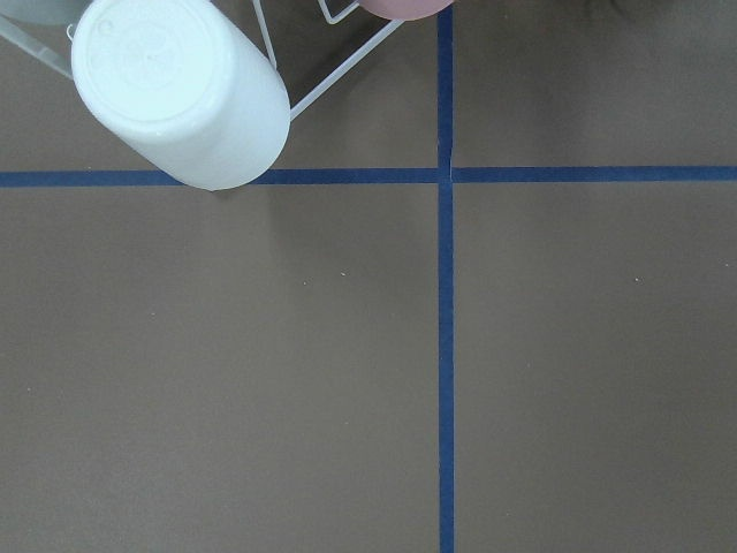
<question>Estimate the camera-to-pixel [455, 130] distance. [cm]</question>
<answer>34.7 cm</answer>
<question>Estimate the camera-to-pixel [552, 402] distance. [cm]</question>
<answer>35.7 cm</answer>
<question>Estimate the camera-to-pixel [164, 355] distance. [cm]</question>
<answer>35.3 cm</answer>
